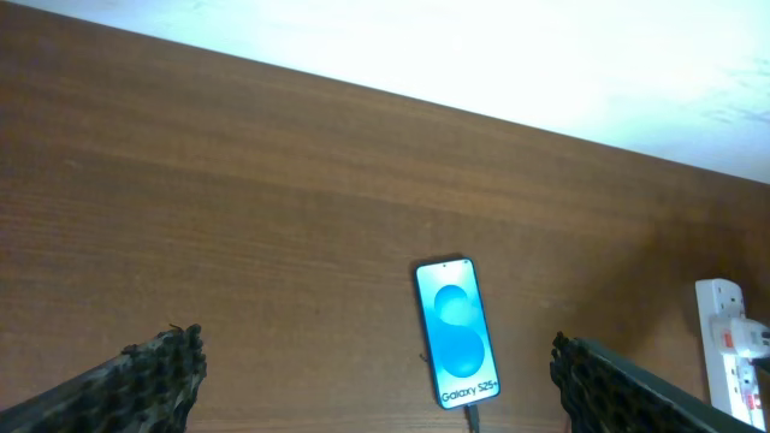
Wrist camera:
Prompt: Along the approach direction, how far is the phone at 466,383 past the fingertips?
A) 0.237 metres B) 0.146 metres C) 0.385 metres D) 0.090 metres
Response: A

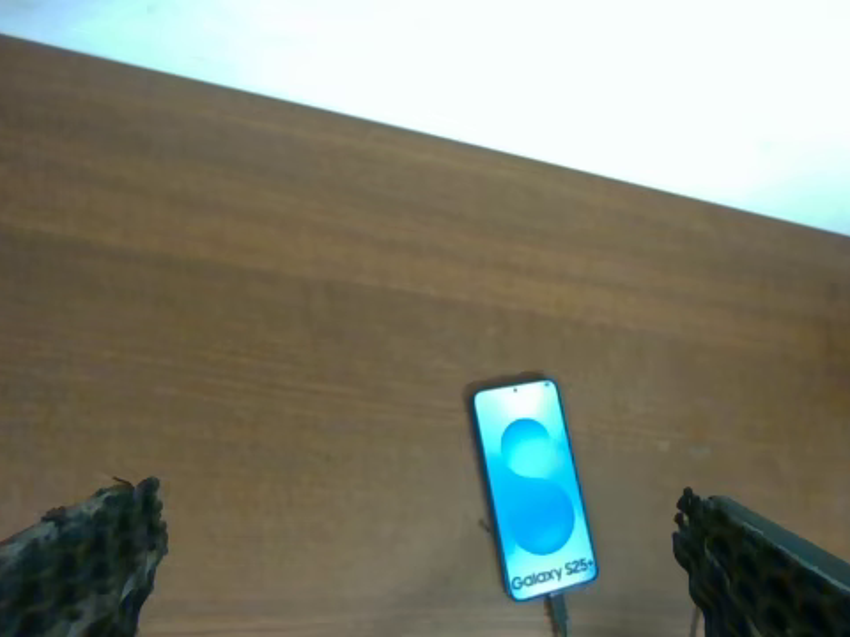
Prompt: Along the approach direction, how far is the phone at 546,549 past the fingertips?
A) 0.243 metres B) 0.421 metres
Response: A

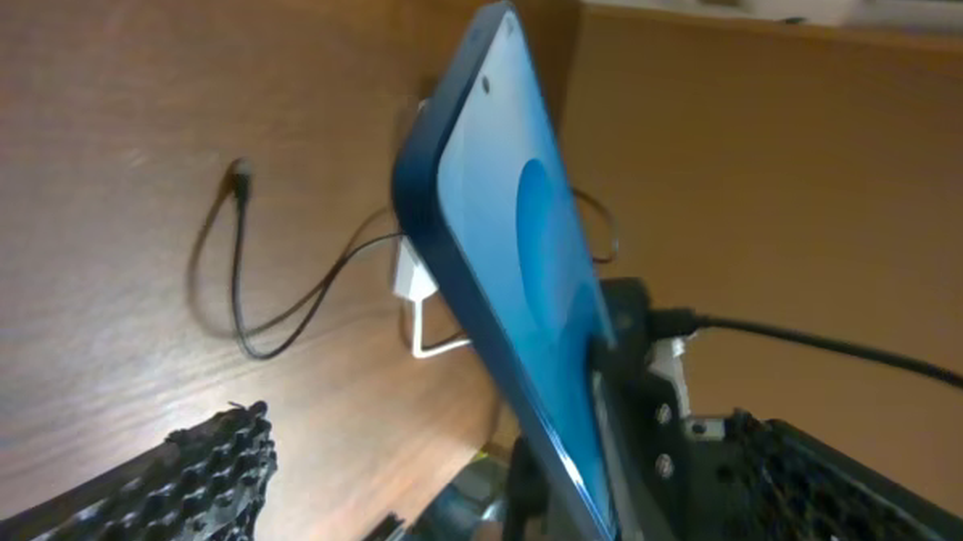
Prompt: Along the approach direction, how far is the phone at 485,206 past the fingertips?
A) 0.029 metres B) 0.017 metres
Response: B

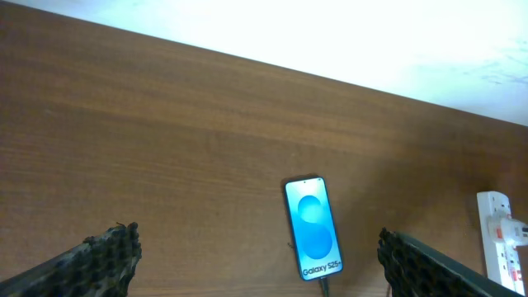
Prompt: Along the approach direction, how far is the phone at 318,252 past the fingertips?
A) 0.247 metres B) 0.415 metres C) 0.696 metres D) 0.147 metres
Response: A

